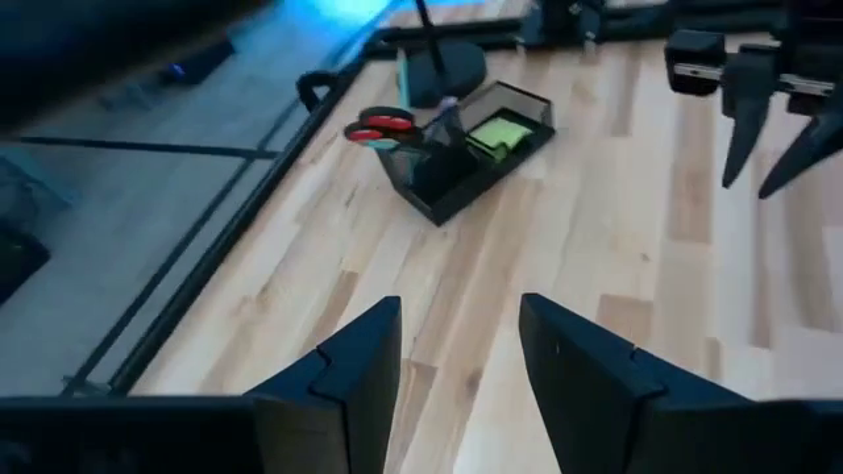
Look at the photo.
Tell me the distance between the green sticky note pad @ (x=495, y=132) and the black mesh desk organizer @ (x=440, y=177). around 10.7 centimeters
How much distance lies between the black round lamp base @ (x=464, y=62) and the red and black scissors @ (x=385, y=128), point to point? around 29.6 centimeters
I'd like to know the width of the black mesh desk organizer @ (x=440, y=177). around 10.7 centimeters
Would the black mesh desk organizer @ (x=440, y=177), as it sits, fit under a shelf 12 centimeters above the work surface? yes
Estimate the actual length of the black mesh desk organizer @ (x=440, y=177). around 23.3 centimeters
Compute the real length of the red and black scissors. around 8.5 centimeters
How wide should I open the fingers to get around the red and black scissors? around 4.7 centimeters
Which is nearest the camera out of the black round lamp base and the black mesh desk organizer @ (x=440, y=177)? the black mesh desk organizer
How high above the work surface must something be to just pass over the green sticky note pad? around 1.7 centimeters
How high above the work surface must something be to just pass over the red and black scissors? around 13.3 centimeters
